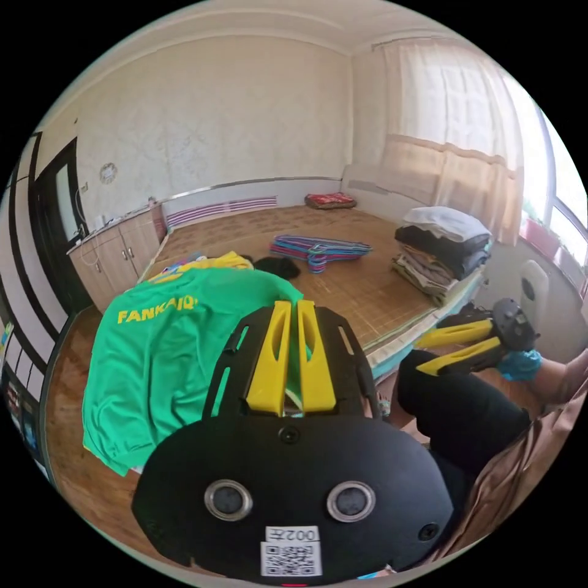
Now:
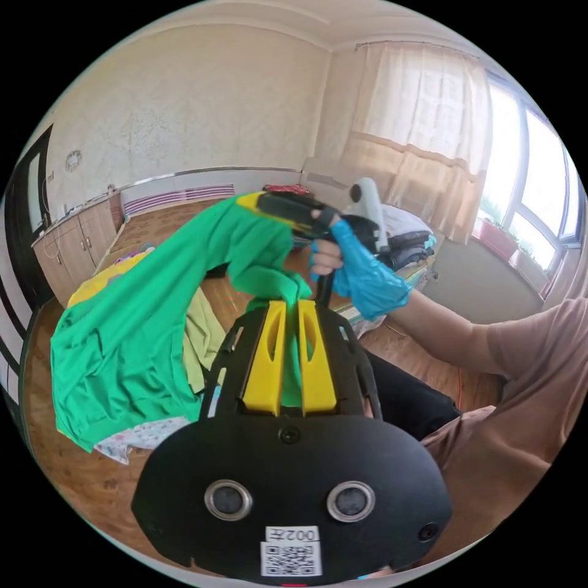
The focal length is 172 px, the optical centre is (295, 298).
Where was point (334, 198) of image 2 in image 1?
[378, 205]
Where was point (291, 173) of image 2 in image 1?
[331, 181]
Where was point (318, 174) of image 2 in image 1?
[359, 180]
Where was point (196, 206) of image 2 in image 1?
[241, 217]
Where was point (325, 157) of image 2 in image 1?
[364, 162]
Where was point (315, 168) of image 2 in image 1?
[355, 175]
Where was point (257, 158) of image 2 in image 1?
[297, 168]
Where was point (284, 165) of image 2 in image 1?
[324, 173]
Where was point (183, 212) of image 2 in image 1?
[228, 224]
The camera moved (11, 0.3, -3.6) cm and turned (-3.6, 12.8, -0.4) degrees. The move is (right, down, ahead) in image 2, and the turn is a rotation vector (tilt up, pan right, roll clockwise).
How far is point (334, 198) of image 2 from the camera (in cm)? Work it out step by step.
Same point in image 1: (378, 205)
Lens distortion: too large to triangulate
Estimated depth ~ 172.8 cm
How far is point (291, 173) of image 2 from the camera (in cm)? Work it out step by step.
Same point in image 1: (331, 181)
Lens distortion: too large to triangulate
Estimated depth ~ 191.6 cm
